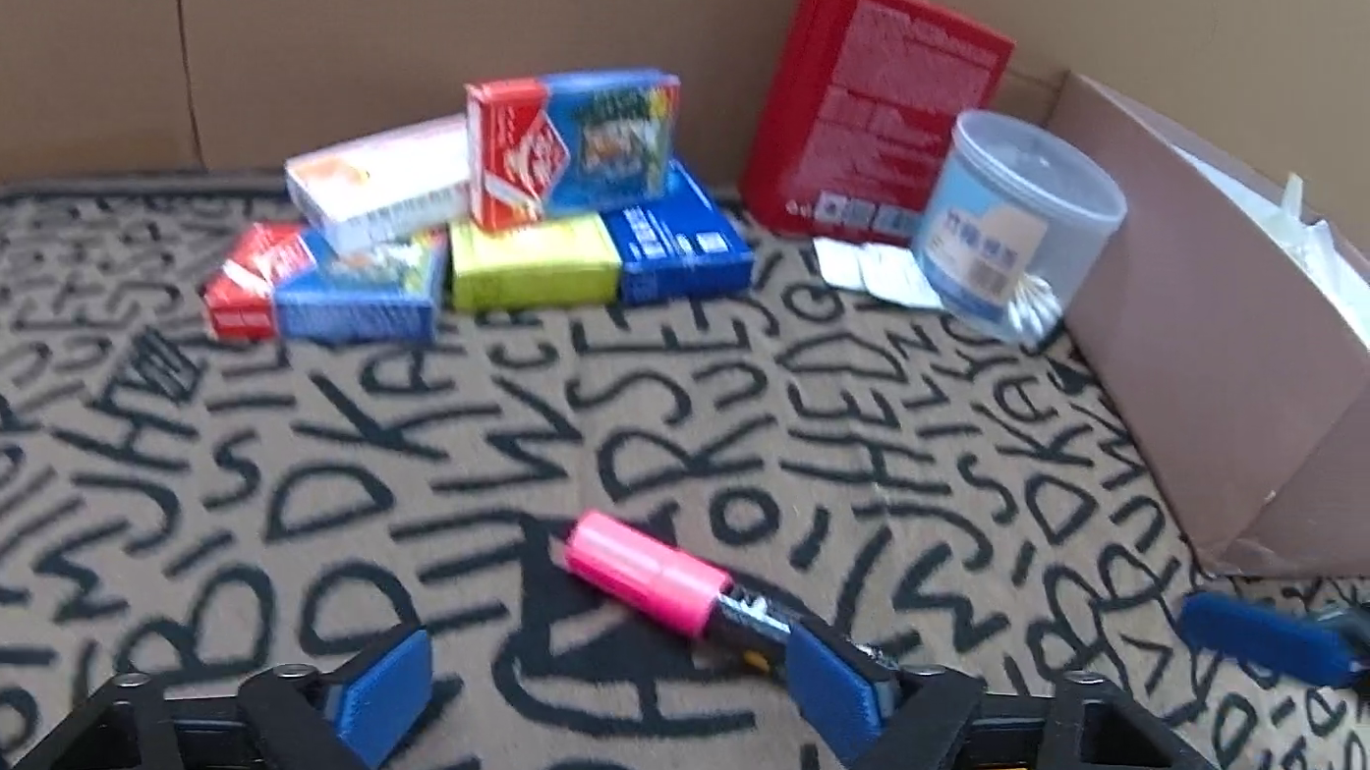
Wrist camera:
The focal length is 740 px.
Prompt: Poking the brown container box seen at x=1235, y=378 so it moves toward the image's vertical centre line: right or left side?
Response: Right.

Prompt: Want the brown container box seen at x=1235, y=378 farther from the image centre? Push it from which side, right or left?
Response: Left.

